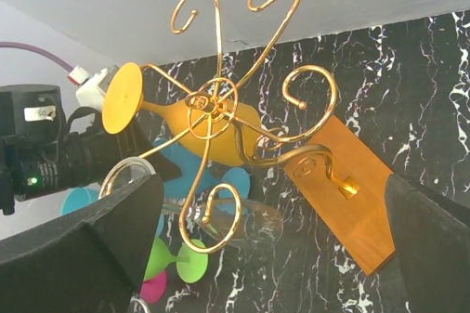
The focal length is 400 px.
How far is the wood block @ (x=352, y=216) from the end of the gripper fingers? That's about 438 mm.
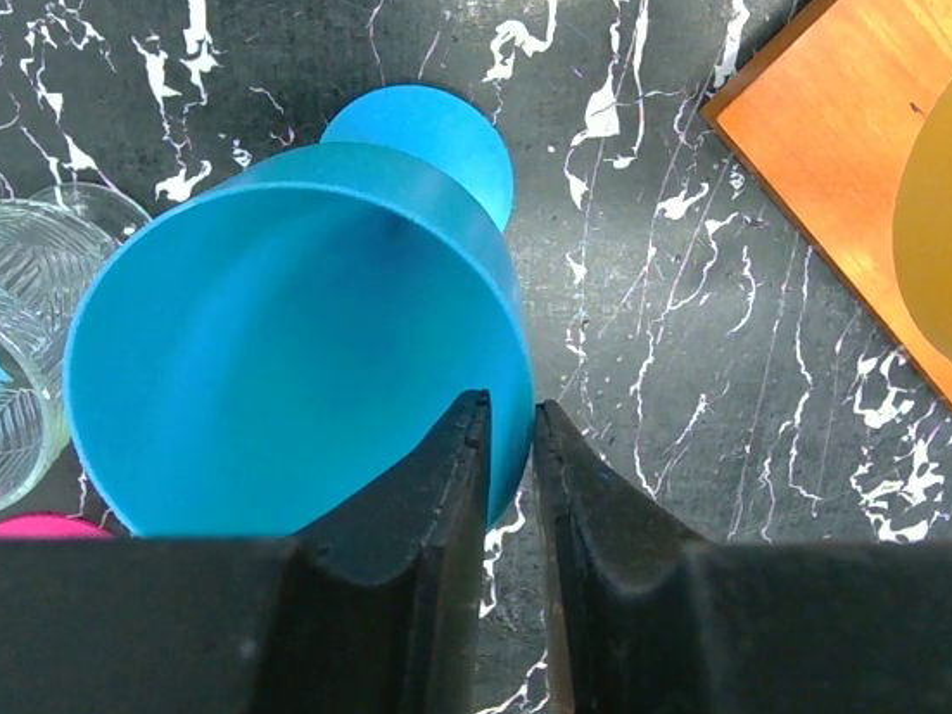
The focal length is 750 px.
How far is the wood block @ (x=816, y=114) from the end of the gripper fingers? That's about 189 mm.
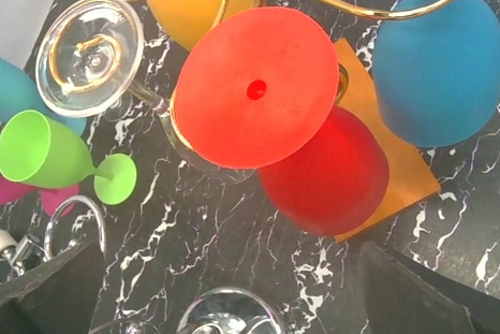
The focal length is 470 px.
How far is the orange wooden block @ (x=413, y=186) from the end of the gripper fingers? That's about 380 mm.
